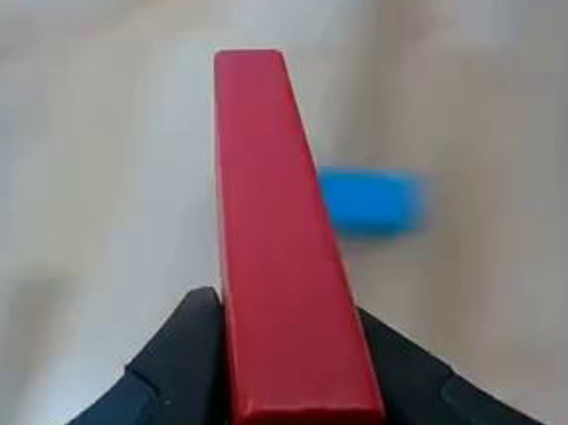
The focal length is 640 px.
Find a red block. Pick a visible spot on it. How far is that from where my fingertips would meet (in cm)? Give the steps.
Where the fingertips would meet: at (271, 323), depth ≈ 11.0 cm
Red block: at (280, 297), depth ≈ 7.4 cm
Forward = object depth - fingertip depth = 7.4 - 11.0 = -3.6 cm
Right of the fingertips ≈ -0.2 cm
Down from the fingertips ≈ -0.9 cm
Total distance = sqrt(forward^2 + right^2 + down^2) = sqrt((-3.6)^2 + (-0.2)^2 + (-0.9)^2) = 3.7 cm
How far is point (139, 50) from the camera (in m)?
0.333
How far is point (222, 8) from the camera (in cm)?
34.4
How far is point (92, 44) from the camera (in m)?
0.333
